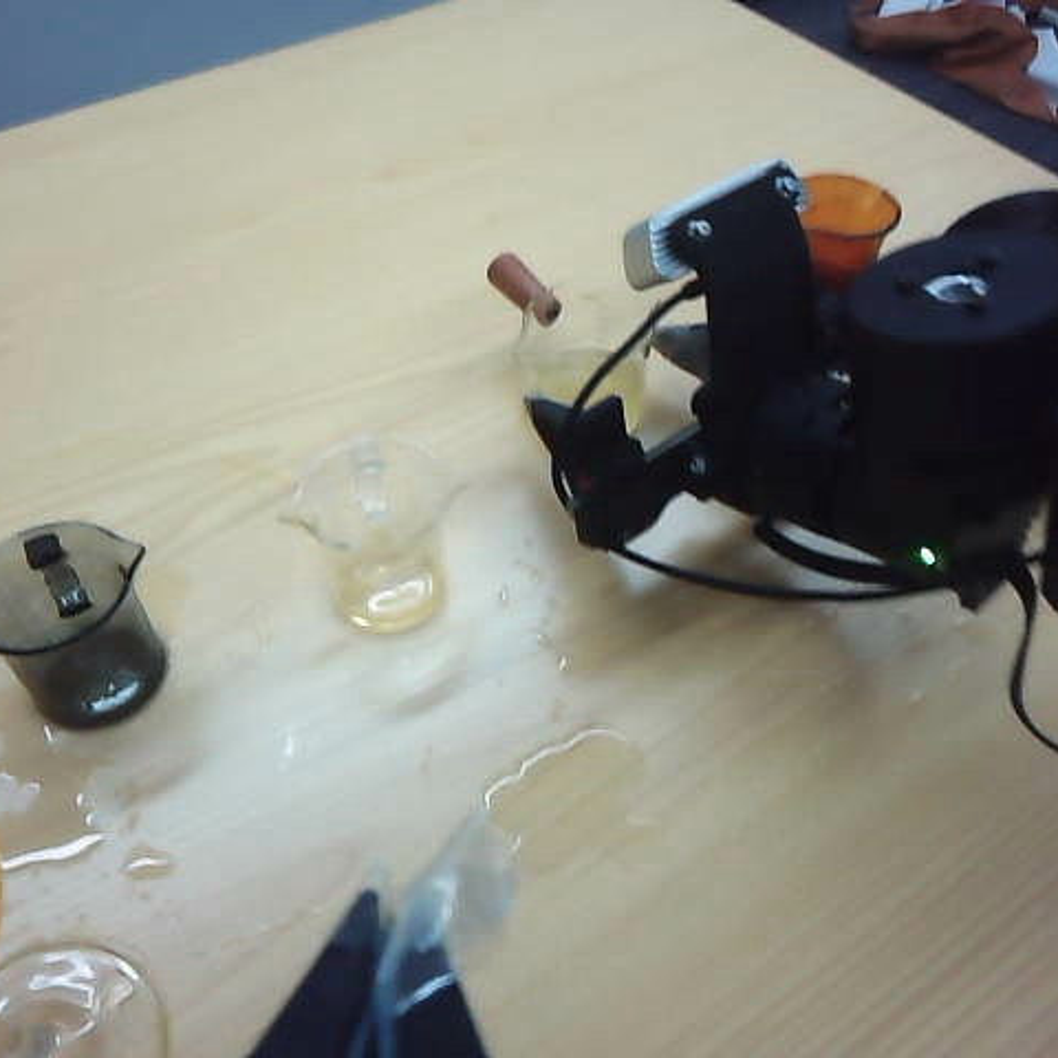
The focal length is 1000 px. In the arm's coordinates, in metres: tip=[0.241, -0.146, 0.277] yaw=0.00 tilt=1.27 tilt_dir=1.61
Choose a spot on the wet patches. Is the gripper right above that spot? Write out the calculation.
Wet patches: at (545, 772)
Going straight down, the gripper lands: below the image
Error right in the image ≈ 0.010 m
Error up in the image ≈ 0.156 m
Image right, in the arm's axes = (cos(yaw), sin(yaw)) = (cos(0.00), sin(0.00)) = (1.000, 0.000)
Image up, in the arm's axes = (-sin(yaw), cos(yaw)) = (0.000, 1.000)
Move = error right × image right + error up × image up = 0.010 × (1.000, 0.000) + 0.156 × (0.000, 1.000) = (0.010, 0.156) m
Target = tip + move = (0.241, -0.146) + (0.010, 0.156) = (0.251, 0.010) m
Length of the move = √(0.010² + 0.156²) = 0.156 m
Lined up (within 0.02 m)? 0.156 ≥ 0.02, so no
